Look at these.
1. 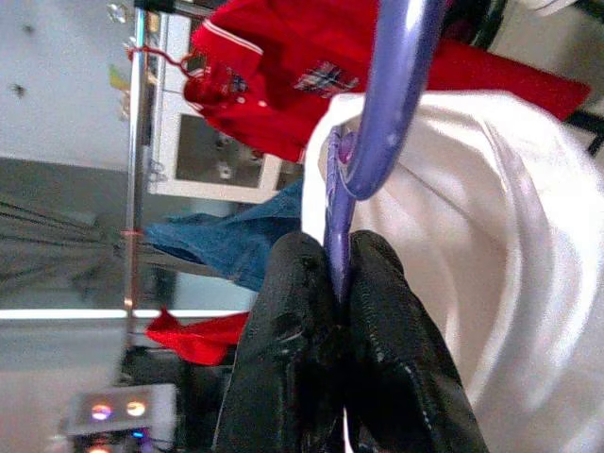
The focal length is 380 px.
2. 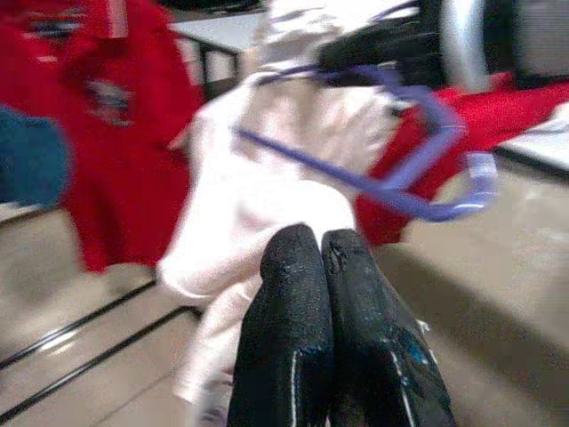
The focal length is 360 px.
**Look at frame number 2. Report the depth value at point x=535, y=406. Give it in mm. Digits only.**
857

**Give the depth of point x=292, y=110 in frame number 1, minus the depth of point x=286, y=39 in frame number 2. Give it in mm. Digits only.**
127

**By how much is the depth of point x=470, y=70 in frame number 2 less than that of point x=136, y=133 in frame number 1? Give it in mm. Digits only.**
412

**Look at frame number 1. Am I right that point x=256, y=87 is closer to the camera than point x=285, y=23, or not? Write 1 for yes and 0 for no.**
0

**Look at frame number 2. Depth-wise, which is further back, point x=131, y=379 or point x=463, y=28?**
point x=131, y=379

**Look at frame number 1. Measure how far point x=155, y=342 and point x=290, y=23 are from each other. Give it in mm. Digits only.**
745

